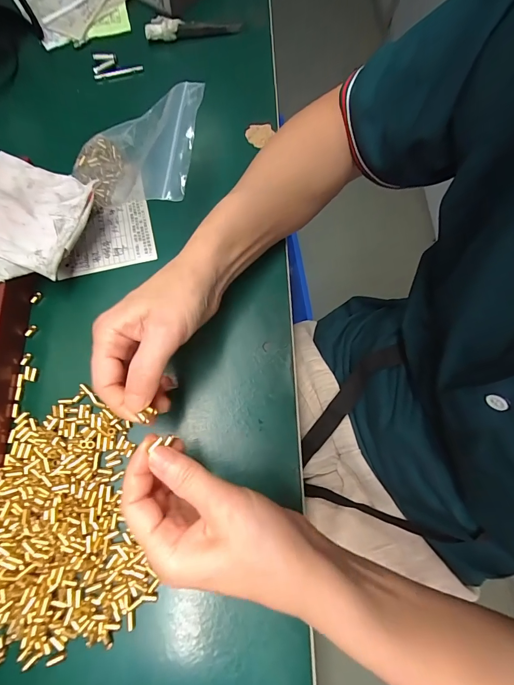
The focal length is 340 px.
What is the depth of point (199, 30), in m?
0.367
